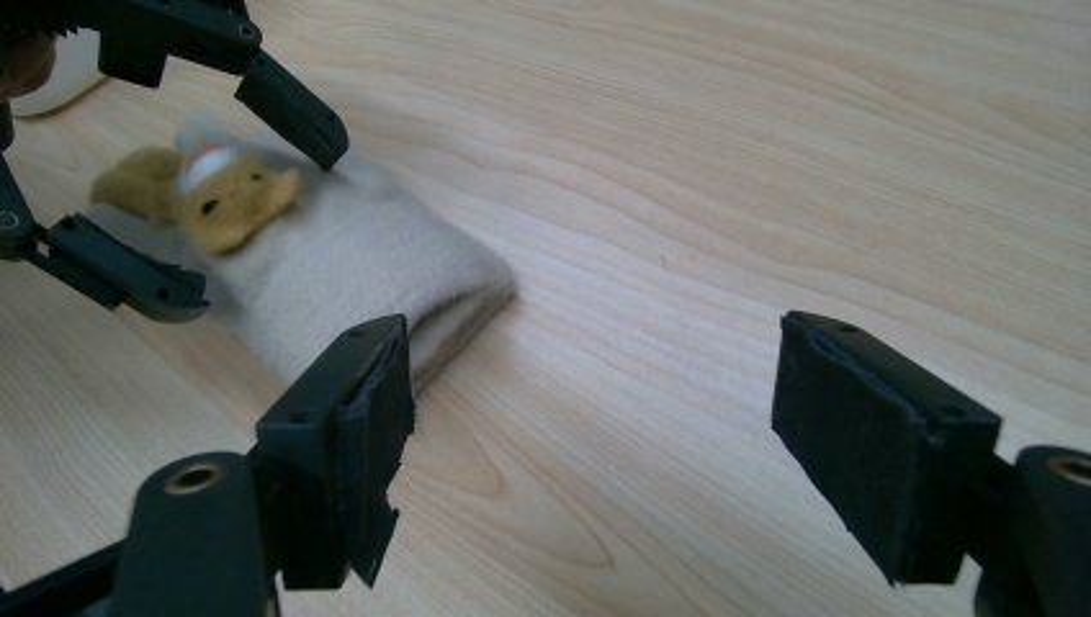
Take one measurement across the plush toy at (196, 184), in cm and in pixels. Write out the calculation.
Real span ≈ 2.9 cm
Edge pixels: (180, 227), (211, 145)
Span in pixels = sqrt((211 - 180)^2 + (227 - 145)^2) = 88 px
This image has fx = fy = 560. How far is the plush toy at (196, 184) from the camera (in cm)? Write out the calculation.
Depth = focal length * real span / span in pixels = 560 * 2.9 / 88 = 18.5 cm
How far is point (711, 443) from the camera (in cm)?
17.7
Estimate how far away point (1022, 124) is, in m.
0.22
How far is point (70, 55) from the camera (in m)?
0.32
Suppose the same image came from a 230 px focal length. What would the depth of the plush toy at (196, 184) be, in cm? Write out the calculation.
Depth = focal length * real span / span in pixels = 230 * 2.9 / 88 = 7.6 cm
